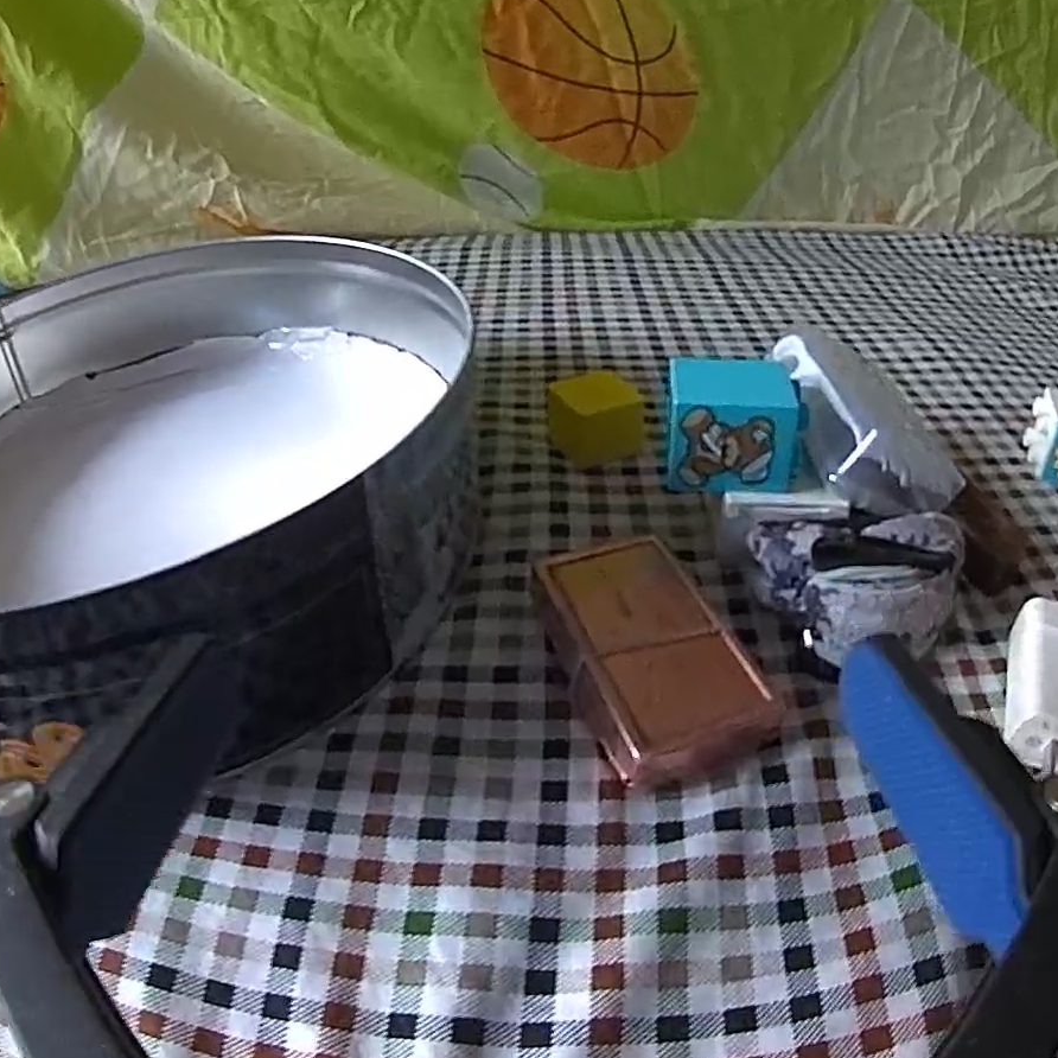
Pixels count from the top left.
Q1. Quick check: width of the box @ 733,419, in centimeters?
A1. 4.0 cm

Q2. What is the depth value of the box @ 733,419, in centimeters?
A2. 20.7 cm

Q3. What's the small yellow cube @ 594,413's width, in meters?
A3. 0.038 m

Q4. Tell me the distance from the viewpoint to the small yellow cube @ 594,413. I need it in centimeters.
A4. 26.7 cm

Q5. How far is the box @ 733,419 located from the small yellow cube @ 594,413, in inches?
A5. 2.8 in

